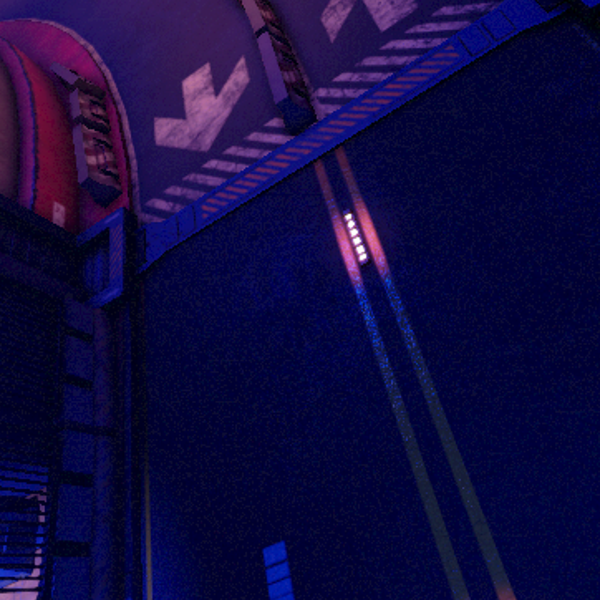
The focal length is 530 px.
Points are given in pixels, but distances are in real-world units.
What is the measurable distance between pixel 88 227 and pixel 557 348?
11.1 metres

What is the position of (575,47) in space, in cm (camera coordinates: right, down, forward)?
(441, -405, 784)

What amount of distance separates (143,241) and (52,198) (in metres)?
3.25

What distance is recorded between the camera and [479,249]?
24.5ft

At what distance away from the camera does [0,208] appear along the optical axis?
36.9 ft

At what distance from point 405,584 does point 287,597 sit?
1633mm

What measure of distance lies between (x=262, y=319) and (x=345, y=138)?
147 inches

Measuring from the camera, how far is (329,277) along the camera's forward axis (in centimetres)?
879

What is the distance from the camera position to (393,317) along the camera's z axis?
7834 mm

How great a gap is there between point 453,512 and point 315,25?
10.6 m

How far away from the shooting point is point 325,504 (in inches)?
289

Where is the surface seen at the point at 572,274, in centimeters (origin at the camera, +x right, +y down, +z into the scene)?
(354, -35, 662)

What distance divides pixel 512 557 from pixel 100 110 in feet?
48.2

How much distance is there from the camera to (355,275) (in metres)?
8.51

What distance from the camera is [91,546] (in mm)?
8510

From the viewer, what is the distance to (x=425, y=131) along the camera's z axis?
29.1ft

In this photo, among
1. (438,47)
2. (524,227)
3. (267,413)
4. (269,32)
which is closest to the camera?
(524,227)

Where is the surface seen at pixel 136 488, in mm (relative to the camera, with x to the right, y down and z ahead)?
(-2619, 3015, 9188)

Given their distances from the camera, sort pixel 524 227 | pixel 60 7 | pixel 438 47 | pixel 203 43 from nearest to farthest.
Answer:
pixel 524 227 < pixel 438 47 < pixel 203 43 < pixel 60 7

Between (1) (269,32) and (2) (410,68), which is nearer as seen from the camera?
(2) (410,68)

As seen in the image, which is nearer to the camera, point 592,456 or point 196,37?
point 592,456

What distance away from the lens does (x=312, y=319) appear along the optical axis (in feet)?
28.4

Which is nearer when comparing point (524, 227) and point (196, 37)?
point (524, 227)
